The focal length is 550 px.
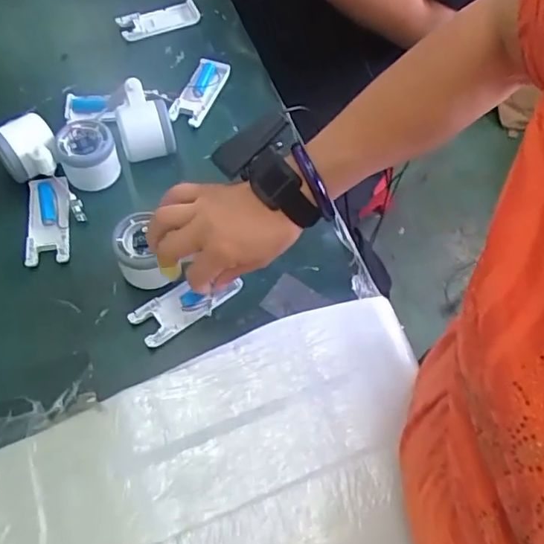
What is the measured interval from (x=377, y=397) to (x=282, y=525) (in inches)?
5.13

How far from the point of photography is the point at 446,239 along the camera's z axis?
140.9 centimetres

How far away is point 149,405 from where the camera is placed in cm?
45.8

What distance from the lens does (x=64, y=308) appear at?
1.706 feet

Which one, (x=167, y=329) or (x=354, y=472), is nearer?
(x=354, y=472)

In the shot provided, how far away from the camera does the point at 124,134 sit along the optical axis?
22.92 inches

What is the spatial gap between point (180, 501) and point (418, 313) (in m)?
1.01

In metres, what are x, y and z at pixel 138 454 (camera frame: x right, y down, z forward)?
(-0.107, 0.146, 0.444)

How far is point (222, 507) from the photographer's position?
0.43 meters

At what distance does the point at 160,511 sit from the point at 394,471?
7.22 inches

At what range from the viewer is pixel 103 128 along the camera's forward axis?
0.57 meters

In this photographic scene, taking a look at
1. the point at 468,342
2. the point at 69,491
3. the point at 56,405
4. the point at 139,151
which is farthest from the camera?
the point at 139,151

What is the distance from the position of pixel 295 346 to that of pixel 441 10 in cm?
54.9

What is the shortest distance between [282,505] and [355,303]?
0.19 meters

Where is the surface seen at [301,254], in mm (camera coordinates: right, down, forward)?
(29, -18, 552)

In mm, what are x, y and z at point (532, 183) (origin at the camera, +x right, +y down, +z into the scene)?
(109, -37, 234)

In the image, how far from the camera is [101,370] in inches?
19.23

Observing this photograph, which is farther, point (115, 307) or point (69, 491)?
point (115, 307)

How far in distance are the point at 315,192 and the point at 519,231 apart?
0.22 metres

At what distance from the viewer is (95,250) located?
55.3 cm

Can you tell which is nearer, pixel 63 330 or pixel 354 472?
pixel 354 472

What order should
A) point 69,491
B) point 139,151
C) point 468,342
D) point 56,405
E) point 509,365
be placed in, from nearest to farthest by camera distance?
1. point 509,365
2. point 468,342
3. point 69,491
4. point 56,405
5. point 139,151

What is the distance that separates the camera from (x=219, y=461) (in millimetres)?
443
